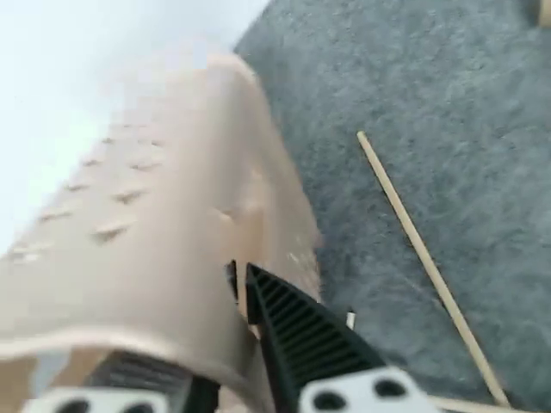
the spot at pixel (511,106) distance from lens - 23 cm
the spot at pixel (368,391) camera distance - 7 cm
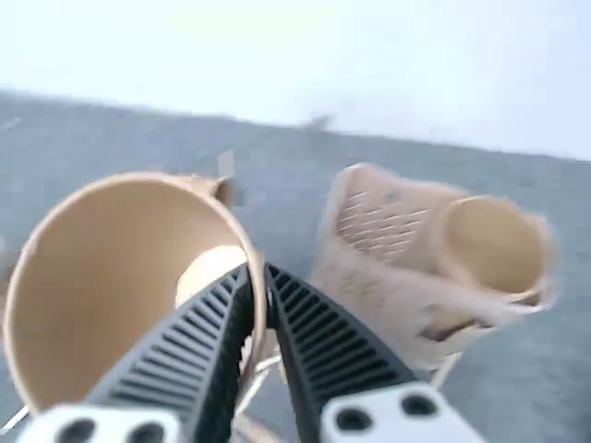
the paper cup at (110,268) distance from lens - 16 cm
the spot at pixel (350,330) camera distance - 10 cm
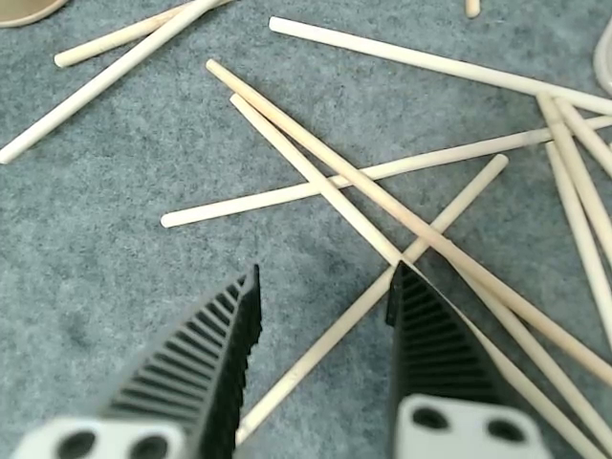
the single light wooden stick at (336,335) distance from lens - 15 cm
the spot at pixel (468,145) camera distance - 16 cm
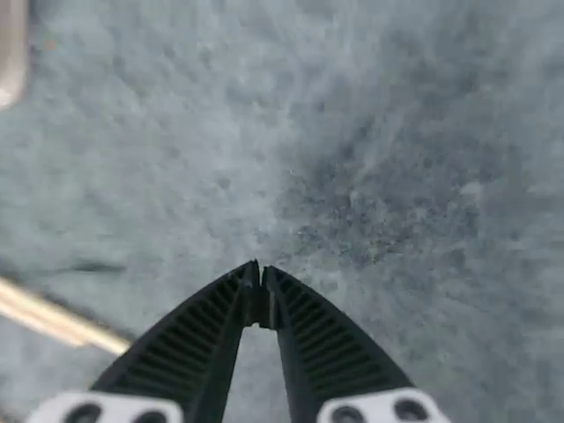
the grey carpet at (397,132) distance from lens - 16 cm
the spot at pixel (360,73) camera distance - 17 cm
